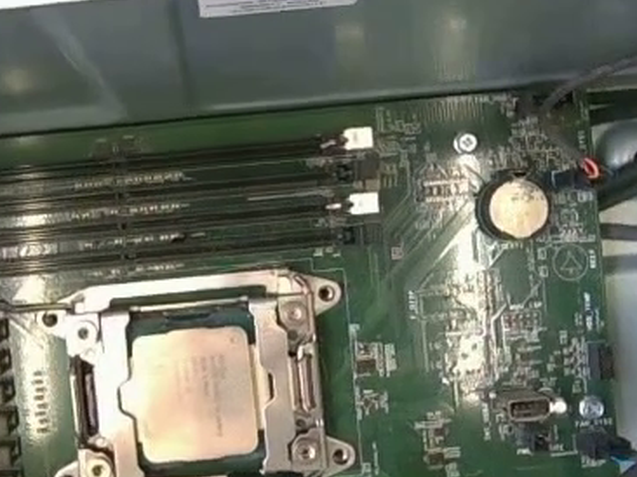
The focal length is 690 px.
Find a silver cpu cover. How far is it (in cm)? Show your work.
Location: (195, 368)
Opposite edges: (75, 399), (319, 377)
Apparent size = √((319 − 75)² + (399 − 377)²) = 245 px
Actual size ≈ 8.2 cm
Distance = focal length × actual size / apparent size = 690 × 8.2 / 245 = 23.1 cm
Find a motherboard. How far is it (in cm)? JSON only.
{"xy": [13, 349], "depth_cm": 23.4}
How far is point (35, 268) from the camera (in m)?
0.23
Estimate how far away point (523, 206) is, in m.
0.23
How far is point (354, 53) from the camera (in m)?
0.17
